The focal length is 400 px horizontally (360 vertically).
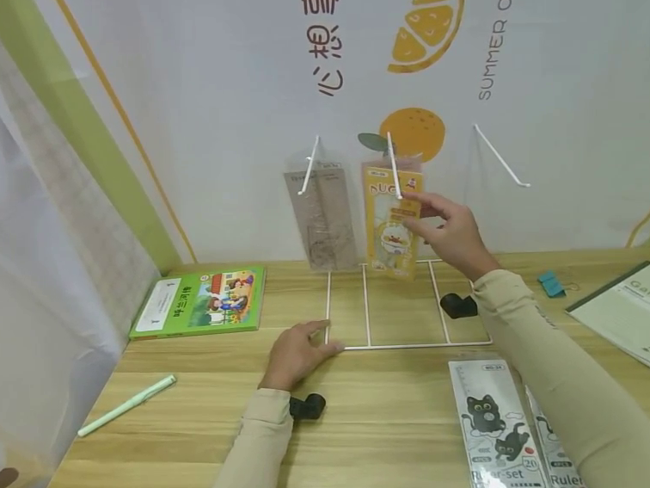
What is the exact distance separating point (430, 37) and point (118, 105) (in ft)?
1.315

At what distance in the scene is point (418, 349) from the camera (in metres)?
0.603

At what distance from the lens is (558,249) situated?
0.714 m

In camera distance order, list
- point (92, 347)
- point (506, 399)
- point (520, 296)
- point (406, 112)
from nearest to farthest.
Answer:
1. point (520, 296)
2. point (506, 399)
3. point (406, 112)
4. point (92, 347)

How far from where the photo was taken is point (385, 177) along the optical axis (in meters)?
0.550

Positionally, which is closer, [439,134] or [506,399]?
[506,399]

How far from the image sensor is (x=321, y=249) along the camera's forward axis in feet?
2.140

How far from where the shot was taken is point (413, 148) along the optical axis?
61.3 centimetres

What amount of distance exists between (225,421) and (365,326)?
0.852ft

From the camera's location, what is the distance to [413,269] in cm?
61.2

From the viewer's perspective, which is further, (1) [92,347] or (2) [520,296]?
(1) [92,347]

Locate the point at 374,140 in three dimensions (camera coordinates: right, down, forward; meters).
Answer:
(0.077, -0.176, 0.619)

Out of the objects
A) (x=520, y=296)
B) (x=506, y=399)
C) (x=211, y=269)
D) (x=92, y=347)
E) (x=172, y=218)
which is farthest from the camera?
(x=211, y=269)

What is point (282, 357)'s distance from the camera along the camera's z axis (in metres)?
0.537

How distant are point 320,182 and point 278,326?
0.279 meters

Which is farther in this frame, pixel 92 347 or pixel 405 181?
pixel 92 347

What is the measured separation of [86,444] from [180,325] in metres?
0.218

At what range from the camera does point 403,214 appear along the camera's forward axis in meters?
0.568

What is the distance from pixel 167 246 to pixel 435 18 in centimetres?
59.1

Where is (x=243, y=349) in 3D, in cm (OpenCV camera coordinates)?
(-13.0, 18.7, 63.9)

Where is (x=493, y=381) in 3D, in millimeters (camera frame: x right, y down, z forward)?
(231, 209, 538)

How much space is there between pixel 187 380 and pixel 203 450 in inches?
4.82

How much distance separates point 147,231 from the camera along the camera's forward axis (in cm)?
71.0
